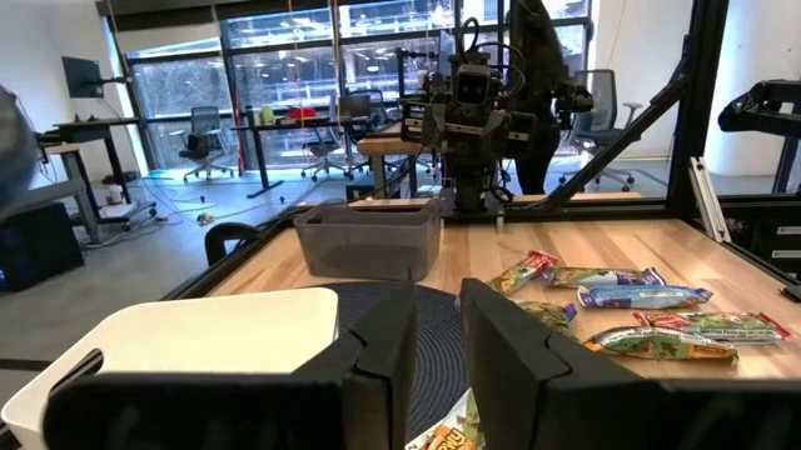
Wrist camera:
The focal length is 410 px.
<question>Still short of the Chewy bar near x=627, y=298 after the jaws advance 17 cm straight ahead? Yes or no?</question>
<answer>yes</answer>
<question>The Chewy bar near x=627, y=298: left or right of the hand? Tell me briefly.</question>
<answer>It's right for the Chewy bar near x=627, y=298.</answer>
